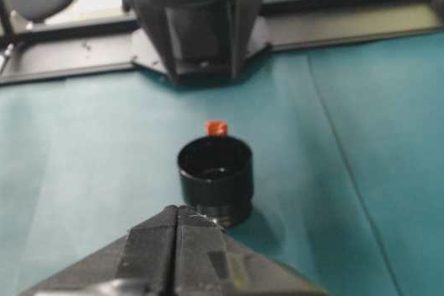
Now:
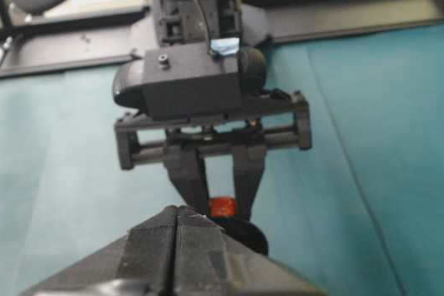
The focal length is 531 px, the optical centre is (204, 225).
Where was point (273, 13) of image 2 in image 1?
[273, 21]
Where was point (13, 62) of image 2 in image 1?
[14, 69]
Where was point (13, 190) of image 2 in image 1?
[14, 196]
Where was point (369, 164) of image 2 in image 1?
[368, 171]
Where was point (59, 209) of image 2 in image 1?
[59, 215]
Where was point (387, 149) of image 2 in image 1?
[386, 156]
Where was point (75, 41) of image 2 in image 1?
[76, 48]
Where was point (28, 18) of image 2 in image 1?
[29, 25]
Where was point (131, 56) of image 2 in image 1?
[131, 63]
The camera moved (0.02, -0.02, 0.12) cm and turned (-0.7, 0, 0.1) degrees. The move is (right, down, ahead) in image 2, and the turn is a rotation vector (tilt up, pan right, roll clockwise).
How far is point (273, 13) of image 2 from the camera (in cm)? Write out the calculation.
Same point in image 1: (273, 21)
Lens distortion: small
Corrected for the turn = (273, 21) rotated by (0.7, 0, -0.1) degrees = (273, 13)
Disparity in x = 273 − 273 = 0 px, too small to triangulate
Depth by eye ≈ 89.6 cm
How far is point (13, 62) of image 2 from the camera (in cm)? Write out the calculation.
Same point in image 1: (14, 69)
Lens distortion: small
Corrected for the turn = (14, 69) rotated by (0.7, 0, -0.1) degrees = (13, 62)
Disparity in x = 13 − 13 = 0 px, too small to triangulate
Depth by eye ≈ 86.5 cm
